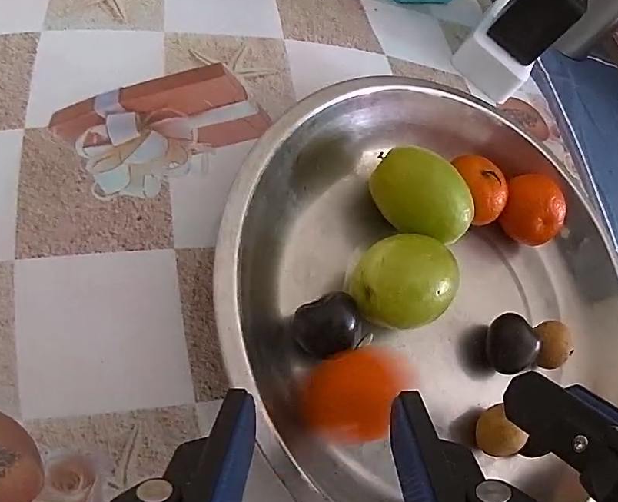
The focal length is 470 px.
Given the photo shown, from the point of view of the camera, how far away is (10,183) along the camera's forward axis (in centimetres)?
16.7

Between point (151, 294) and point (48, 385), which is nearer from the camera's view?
point (48, 385)

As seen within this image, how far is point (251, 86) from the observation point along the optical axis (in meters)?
0.23

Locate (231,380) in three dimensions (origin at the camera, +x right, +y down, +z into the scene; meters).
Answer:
(-0.024, 0.040, 0.141)

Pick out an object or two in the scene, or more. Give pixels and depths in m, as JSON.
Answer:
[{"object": "blurred round orange mandarin", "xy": [355, 397], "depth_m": 0.160}]

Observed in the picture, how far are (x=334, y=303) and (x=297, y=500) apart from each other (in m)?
0.07

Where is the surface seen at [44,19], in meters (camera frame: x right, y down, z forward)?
(-0.138, -0.123, 0.198)

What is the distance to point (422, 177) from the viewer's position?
0.20 metres

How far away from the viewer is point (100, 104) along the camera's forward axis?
0.19m

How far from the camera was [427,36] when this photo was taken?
0.30 m

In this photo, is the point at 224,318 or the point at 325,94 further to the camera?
the point at 325,94

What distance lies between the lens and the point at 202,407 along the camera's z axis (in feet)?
0.54

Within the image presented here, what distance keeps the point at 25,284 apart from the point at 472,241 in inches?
8.40

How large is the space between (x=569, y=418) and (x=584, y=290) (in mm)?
153

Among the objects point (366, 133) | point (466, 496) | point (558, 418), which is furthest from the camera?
point (366, 133)

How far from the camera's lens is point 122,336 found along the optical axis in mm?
164

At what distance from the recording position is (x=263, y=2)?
0.831 ft

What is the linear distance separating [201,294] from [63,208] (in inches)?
2.64
